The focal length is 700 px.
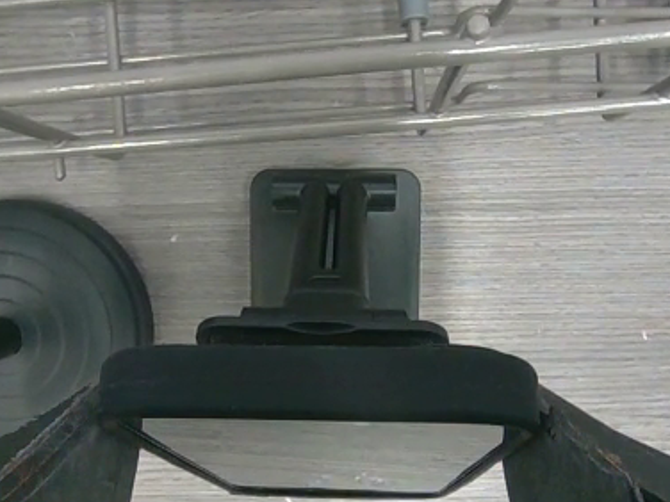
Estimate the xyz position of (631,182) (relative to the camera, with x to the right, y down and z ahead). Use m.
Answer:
(0.122, -0.028, 0.291)

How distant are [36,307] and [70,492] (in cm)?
19.6

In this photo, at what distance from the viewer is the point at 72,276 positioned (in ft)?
0.926

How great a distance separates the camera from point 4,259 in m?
0.282

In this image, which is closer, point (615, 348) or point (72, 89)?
point (72, 89)

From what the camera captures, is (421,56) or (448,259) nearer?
(421,56)

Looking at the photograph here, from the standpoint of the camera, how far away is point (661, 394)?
29.3cm

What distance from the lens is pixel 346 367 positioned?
0.104 m

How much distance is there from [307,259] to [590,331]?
14.0 cm

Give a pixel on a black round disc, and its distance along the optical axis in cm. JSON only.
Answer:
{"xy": [20, 312], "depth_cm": 28.1}

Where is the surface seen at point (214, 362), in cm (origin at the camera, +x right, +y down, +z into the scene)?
(-1.8, 1.7, 10.5)

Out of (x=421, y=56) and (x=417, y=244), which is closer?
(x=421, y=56)

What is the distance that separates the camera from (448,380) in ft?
0.344

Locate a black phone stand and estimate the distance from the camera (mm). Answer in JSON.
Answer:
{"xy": [335, 234], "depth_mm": 238}

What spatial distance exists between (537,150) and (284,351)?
0.705 ft

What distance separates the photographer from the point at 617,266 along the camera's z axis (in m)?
0.292

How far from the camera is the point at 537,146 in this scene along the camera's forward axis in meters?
0.292

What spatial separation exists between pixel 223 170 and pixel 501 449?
0.657 feet

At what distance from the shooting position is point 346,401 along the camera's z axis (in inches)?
4.03
